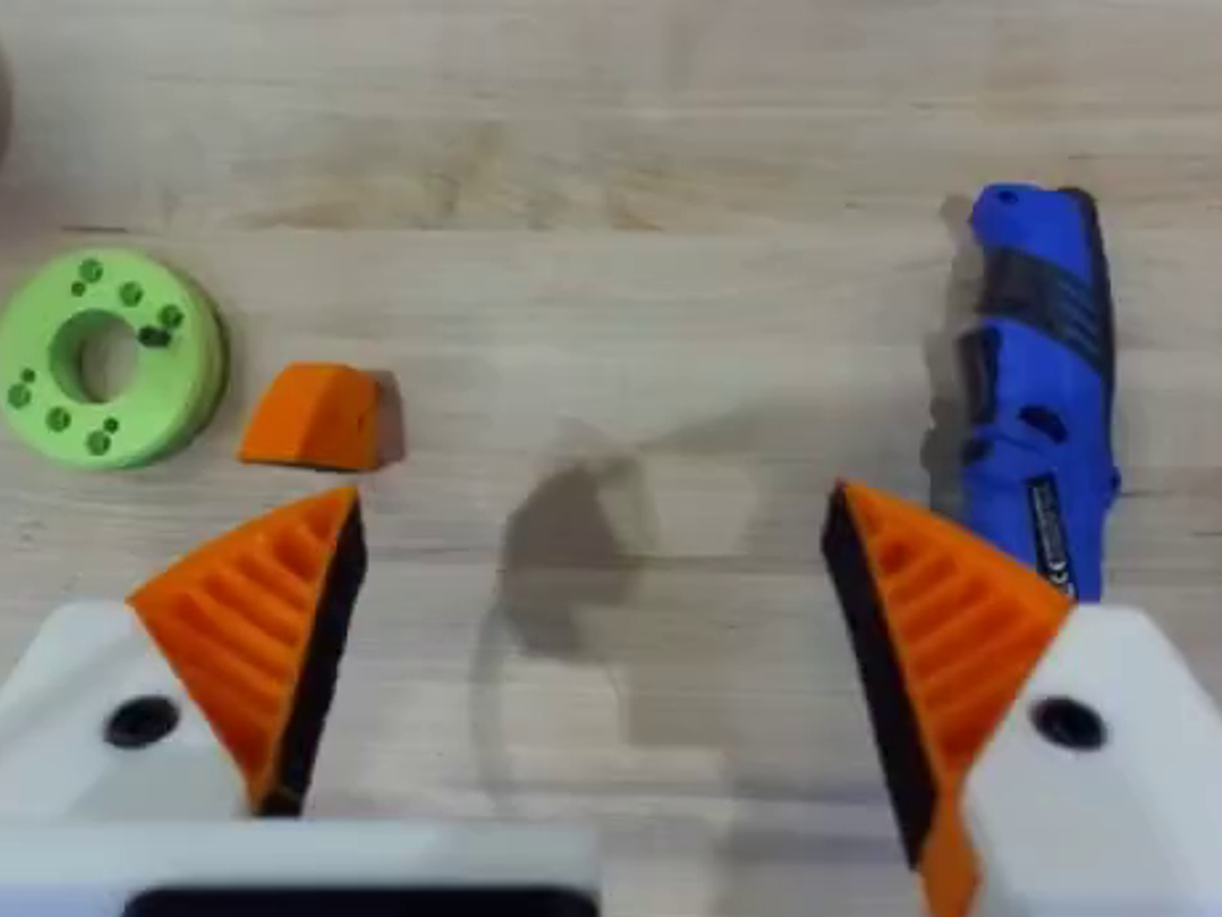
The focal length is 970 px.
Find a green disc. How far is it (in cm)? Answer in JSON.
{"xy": [102, 287], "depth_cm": 38.4}
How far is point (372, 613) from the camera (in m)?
0.392
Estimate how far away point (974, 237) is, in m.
0.386
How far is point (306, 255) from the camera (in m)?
0.401
